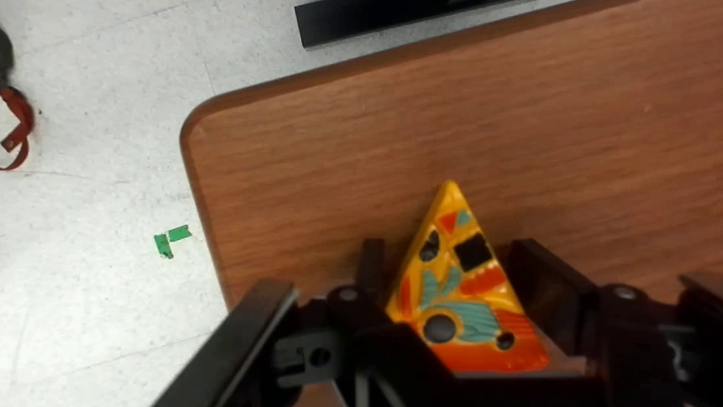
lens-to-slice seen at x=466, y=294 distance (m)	0.153
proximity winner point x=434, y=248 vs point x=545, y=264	point x=545, y=264
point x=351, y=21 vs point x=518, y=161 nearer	point x=518, y=161
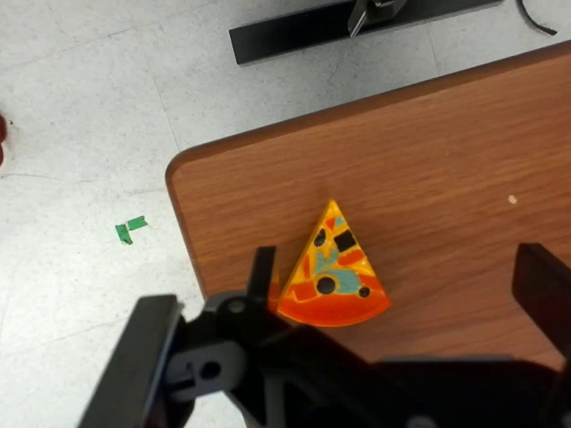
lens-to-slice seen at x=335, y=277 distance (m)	0.250
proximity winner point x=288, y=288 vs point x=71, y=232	point x=288, y=288
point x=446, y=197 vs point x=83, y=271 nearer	point x=446, y=197
